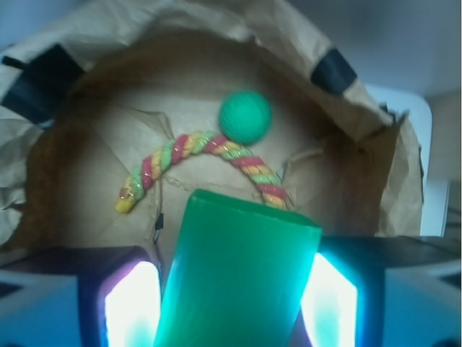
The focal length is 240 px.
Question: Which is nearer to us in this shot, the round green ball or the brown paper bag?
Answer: The brown paper bag is nearer.

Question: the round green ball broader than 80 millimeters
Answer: No

